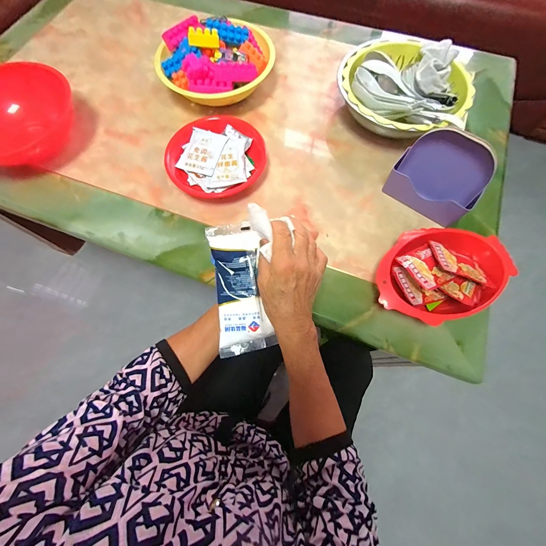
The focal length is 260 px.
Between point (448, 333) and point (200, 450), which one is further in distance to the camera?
point (448, 333)

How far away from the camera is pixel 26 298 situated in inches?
40.16

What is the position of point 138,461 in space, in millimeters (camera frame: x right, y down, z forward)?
(-130, 182, 254)

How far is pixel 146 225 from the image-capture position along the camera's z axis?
0.50m

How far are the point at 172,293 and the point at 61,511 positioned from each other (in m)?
0.78

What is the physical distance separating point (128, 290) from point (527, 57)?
1637mm

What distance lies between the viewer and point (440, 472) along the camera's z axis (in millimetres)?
763

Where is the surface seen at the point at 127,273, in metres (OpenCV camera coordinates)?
(-0.548, 0.003, 0.995)

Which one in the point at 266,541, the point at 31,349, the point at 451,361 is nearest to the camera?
the point at 266,541

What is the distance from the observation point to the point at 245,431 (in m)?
0.42

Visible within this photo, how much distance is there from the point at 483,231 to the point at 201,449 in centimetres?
56.9

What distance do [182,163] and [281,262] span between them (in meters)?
0.35

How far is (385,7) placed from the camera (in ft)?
3.02

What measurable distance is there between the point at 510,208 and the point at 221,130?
1.28m

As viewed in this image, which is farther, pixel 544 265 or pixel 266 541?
pixel 544 265

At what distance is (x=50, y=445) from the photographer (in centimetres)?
22.3

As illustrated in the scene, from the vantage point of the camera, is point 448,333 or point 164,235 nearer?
point 448,333

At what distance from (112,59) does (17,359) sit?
1.08 m

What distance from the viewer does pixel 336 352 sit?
549 mm

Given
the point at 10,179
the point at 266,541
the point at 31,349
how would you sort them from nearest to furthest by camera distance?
the point at 266,541, the point at 10,179, the point at 31,349

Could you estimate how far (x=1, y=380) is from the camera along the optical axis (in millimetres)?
969

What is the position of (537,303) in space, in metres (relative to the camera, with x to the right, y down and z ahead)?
(1.024, 0.117, 1.020)

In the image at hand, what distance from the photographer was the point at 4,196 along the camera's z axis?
0.53 meters
